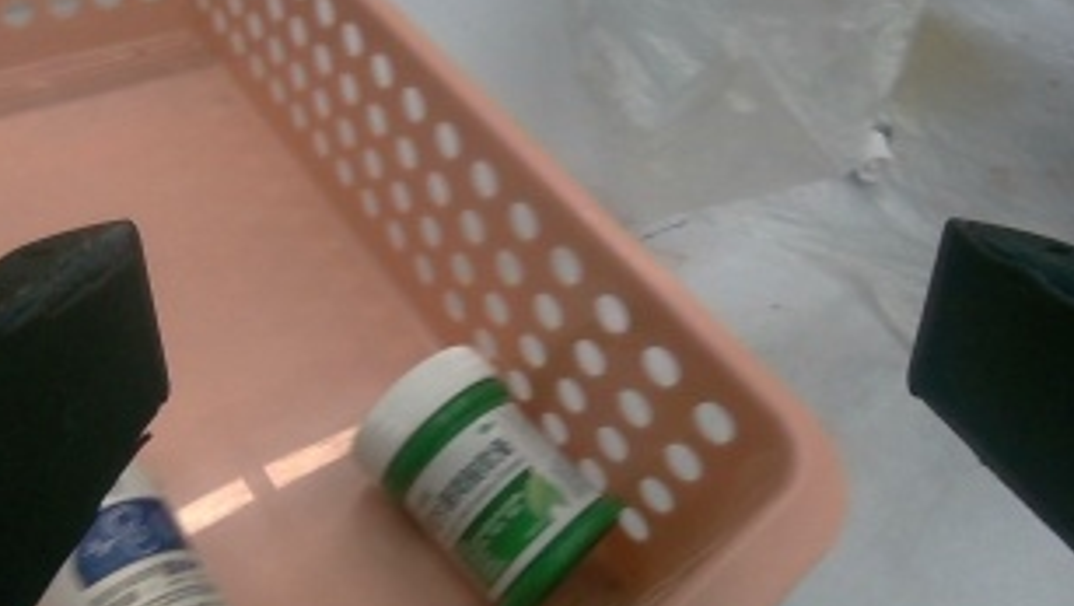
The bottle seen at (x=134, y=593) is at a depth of 143 mm.
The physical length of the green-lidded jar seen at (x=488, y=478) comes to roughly 55 mm.
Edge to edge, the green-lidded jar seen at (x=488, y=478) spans 34 mm.
